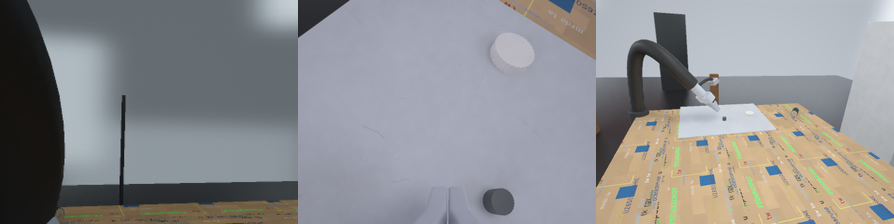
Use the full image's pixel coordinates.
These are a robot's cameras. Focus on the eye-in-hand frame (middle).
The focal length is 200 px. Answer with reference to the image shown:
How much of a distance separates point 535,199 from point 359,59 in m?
0.19

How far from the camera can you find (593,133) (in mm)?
205

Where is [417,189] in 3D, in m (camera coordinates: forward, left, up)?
(0.148, 0.021, -0.056)

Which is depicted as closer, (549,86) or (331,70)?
(331,70)

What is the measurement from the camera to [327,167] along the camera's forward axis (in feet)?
0.46

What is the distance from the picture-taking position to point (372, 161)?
0.488 ft

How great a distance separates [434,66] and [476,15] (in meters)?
0.09

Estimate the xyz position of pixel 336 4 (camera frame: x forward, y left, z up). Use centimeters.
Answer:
(114.5, 62.0, 59.9)

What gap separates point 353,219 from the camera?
0.13 meters

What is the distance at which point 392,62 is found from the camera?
0.605 ft

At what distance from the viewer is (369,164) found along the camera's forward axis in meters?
0.15

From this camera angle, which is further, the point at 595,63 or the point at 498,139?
the point at 595,63

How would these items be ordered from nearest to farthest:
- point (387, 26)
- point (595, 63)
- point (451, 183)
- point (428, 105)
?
point (451, 183)
point (428, 105)
point (387, 26)
point (595, 63)

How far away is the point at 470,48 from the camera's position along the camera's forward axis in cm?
21.2

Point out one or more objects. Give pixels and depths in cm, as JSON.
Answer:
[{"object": "cap", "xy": [498, 201], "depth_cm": 14.2}]

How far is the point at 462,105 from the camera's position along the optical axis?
0.18 m

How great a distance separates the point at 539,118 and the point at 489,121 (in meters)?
0.05

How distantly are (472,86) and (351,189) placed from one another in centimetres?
13.0
